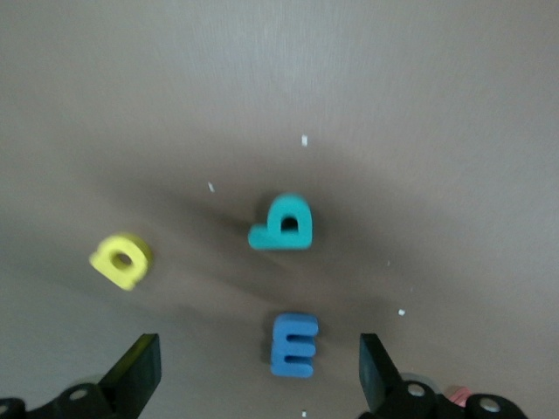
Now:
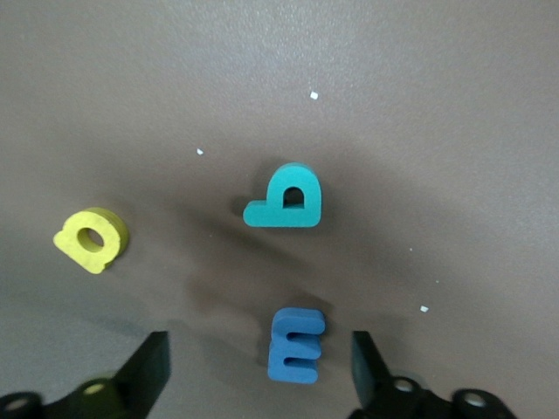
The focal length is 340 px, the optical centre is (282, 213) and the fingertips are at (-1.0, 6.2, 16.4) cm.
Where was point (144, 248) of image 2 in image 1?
[166, 267]
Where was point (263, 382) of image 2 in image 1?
[267, 377]
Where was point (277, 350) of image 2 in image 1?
[279, 349]
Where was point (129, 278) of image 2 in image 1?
[154, 293]
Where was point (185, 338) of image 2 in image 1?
[200, 340]
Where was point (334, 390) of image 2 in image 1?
[327, 382]
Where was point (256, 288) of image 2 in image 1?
[258, 297]
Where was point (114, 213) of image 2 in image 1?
[141, 238]
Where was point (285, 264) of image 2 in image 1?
[283, 278]
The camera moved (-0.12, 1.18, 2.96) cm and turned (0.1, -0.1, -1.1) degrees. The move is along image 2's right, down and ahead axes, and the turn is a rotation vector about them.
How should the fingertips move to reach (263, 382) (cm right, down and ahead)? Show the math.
In image 1: (267, 377)
Lens distortion: small
With the camera's turn undone = (267, 377) rotated by (-0.1, 0.1, 1.1) degrees = (264, 377)
Disparity in y = 377 - 382 = -5 px, too small to triangulate
Estimated depth ≈ 16.9 cm
Right of the camera = (x - centre x) * depth / focal length = (263 - 282) * 16.9 / 340 = -0.9 cm
Down from the camera = (y - centre y) * depth / focal length = (382 - 213) * 16.9 / 340 = 8.4 cm
Offset = (right, down, depth) - fingertips = (-0.9, 8.4, 16.9) - (-1.0, 6.2, 16.4) = (0.1, 2.2, 0.5) cm
Would closing now pinch that exact spot? no
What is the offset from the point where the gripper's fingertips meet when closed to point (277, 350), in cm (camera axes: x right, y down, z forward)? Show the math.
In image 1: (279, 349)
Lens distortion: small
With the camera's turn undone = (279, 349) rotated by (-0.1, 0.1, 1.1) degrees = (277, 350)
Disparity in x = 277 - 277 = 0 px, too small to triangulate
Estimated depth ≈ 15.7 cm
Right of the camera = (x - centre x) * depth / focal length = (277 - 282) * 15.7 / 340 = -0.2 cm
Down from the camera = (y - centre y) * depth / focal length = (350 - 213) * 15.7 / 340 = 6.3 cm
Offset = (right, down, depth) - fingertips = (-0.2, 6.3, 15.7) - (-1.0, 6.2, 16.4) = (0.8, 0.1, -0.7) cm
Would closing now pinch that exact spot? yes
